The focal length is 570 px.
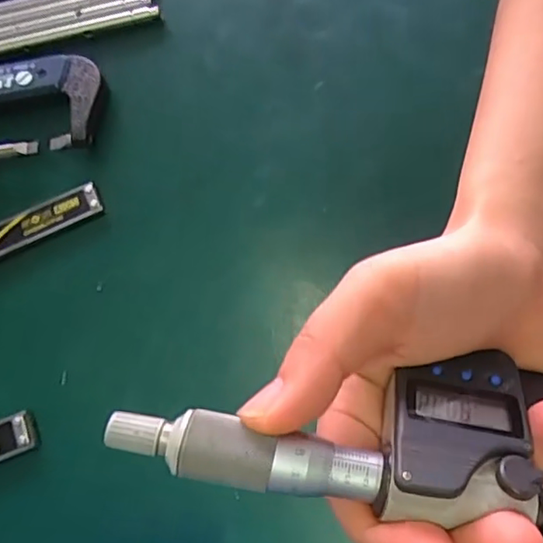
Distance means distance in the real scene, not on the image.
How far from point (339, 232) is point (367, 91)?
2.87 inches

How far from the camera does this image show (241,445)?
154mm

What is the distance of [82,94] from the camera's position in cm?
29.8

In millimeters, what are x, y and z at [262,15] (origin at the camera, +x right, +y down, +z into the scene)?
(-2, -138, 313)

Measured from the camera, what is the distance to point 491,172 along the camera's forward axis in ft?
0.62

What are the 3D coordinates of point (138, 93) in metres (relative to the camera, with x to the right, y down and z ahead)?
(-0.063, -0.089, 0.303)

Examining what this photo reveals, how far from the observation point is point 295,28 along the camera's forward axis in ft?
0.99

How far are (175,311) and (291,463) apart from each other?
5.23 inches

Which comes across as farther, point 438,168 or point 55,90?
point 55,90

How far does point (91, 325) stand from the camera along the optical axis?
276 mm

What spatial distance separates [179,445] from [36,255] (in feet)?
0.53

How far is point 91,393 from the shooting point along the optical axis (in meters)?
0.27

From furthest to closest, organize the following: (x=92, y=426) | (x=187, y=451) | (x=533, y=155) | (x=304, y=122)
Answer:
(x=304, y=122) > (x=92, y=426) > (x=533, y=155) > (x=187, y=451)

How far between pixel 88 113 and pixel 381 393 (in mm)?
202

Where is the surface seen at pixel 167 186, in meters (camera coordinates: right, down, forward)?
(-0.047, -0.041, 0.288)

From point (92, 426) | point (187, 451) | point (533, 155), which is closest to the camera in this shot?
point (187, 451)

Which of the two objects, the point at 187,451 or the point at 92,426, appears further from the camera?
the point at 92,426

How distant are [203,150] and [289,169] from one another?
0.04 metres

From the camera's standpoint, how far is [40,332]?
279 mm

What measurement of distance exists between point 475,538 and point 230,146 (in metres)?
0.21

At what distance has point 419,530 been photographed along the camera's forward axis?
146mm

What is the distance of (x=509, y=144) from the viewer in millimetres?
192

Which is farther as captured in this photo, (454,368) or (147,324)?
(147,324)
